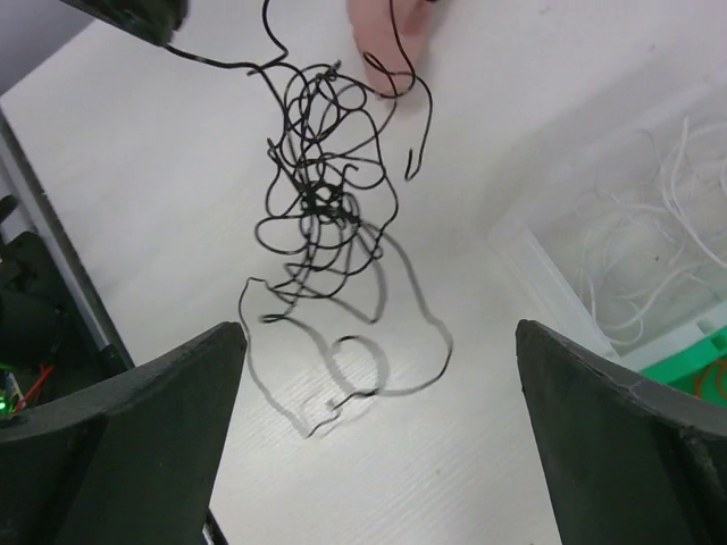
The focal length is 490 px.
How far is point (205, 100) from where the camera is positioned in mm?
460

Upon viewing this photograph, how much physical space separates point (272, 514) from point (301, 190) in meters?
0.247

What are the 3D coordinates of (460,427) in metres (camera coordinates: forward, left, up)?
(0.329, -0.066, -0.105)

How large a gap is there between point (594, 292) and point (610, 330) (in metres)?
0.031

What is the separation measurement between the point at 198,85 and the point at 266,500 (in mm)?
369

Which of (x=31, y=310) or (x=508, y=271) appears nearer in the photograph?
(x=508, y=271)

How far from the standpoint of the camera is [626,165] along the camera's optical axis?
0.295m

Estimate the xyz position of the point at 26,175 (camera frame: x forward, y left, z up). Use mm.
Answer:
(495, 333, 96)

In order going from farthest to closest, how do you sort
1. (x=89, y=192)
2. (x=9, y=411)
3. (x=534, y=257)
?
(x=89, y=192) → (x=9, y=411) → (x=534, y=257)

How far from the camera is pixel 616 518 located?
0.084 m

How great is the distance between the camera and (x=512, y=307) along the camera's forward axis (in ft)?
1.121

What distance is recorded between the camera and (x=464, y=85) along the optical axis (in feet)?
1.301

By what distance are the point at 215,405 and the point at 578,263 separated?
0.926 ft

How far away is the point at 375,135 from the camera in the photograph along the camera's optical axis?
0.405m

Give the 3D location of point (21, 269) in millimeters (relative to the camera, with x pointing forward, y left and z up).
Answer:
(450, 308, 3)

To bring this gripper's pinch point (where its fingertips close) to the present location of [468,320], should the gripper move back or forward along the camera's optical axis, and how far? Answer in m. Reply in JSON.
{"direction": "forward", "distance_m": 0.197}

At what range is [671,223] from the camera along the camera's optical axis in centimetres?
32.3

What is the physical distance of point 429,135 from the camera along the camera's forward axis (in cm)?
39.2

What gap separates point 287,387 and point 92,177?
0.934ft

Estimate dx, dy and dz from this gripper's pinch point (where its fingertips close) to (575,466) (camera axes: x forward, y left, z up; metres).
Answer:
(-0.048, -0.041, -0.024)

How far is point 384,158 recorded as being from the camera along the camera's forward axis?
15.64 inches

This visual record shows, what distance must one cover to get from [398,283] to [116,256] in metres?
0.255

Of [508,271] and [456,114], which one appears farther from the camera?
[456,114]

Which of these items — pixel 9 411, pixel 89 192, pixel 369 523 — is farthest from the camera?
pixel 89 192

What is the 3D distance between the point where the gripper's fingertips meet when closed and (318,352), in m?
0.227

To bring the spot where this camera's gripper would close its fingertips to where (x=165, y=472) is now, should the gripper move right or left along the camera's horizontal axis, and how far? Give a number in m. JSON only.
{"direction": "left", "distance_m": 0.043}

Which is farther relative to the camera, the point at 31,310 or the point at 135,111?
the point at 135,111
